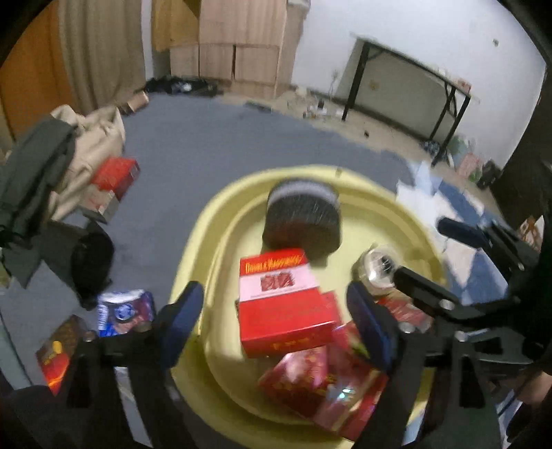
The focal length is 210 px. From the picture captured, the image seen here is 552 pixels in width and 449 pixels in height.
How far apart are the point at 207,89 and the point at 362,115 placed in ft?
4.28

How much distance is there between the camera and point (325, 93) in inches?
63.74

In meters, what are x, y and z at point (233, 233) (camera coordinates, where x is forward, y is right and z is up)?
(0.187, -0.036, -0.006)

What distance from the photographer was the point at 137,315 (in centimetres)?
14.0

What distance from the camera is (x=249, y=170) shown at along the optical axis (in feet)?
0.85

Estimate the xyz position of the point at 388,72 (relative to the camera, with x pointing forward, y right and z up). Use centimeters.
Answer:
(122.0, 96.6, 128.9)

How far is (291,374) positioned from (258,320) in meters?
0.04

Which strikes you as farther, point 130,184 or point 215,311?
point 130,184

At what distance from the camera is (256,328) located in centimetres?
11.1

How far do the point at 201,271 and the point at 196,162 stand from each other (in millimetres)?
164

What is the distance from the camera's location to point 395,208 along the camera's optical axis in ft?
0.71

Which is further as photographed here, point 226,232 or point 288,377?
point 226,232

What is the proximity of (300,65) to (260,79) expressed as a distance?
468mm

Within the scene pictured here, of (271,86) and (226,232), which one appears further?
(271,86)

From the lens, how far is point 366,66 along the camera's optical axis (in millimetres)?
1272

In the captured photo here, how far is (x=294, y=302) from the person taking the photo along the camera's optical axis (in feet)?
0.41

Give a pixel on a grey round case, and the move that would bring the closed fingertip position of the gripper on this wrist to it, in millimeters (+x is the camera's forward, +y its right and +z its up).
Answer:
(304, 218), offset (29, 24, 41)

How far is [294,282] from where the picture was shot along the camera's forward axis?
0.468ft
